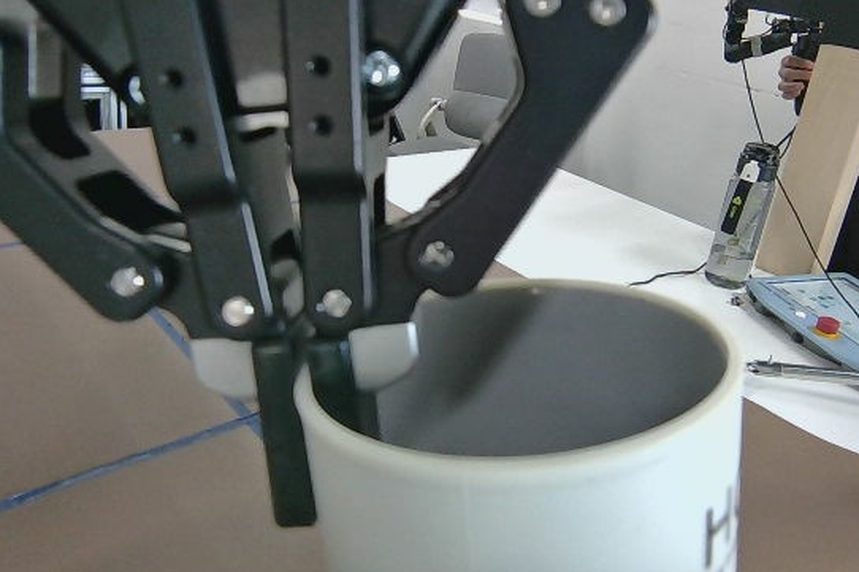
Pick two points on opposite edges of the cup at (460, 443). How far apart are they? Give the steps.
Physical size ≈ 7.6 cm
Edge pixels: (306, 443), (739, 443)
Size in the image = 739 - 306 = 433 px
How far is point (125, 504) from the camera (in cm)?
48.1
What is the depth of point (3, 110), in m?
0.13
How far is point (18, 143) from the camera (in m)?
0.13
